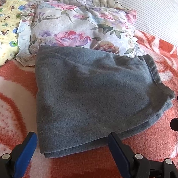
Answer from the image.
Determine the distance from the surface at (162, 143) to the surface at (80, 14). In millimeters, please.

About 461 millimeters, straight-line.

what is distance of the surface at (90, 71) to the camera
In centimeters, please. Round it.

About 24 centimeters.

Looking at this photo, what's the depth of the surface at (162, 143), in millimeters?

Roughly 204 millimeters from the viewpoint.

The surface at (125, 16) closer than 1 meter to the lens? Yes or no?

Yes.

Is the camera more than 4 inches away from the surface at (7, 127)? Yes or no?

Yes.

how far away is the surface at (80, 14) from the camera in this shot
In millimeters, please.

347 millimeters or so.

